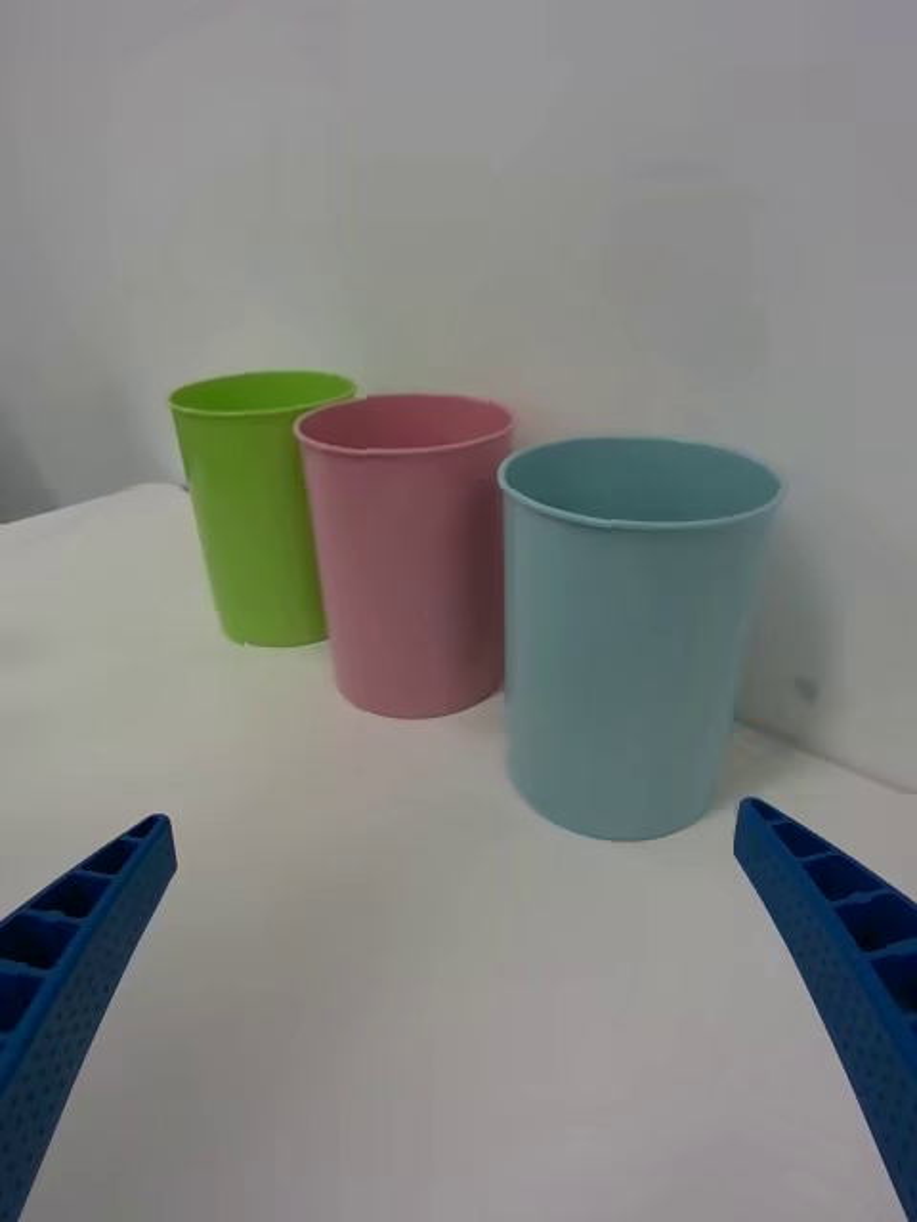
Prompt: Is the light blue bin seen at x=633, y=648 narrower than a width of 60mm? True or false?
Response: False

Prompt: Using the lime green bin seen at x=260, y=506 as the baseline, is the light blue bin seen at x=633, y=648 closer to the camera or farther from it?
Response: Closer

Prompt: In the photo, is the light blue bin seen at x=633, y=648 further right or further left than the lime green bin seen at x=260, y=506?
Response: Right

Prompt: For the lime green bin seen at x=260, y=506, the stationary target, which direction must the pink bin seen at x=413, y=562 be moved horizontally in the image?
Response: Left

